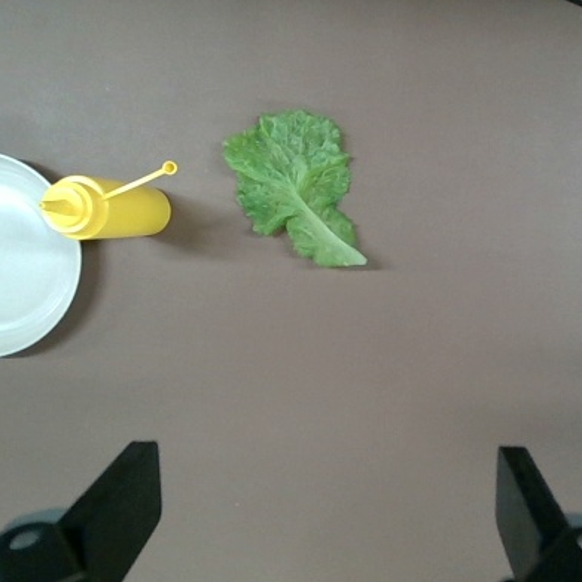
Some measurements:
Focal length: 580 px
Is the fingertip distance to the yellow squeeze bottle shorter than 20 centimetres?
nope
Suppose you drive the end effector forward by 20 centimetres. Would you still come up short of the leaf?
yep
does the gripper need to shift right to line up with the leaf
nope
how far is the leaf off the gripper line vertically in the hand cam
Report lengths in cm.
up: 9.8
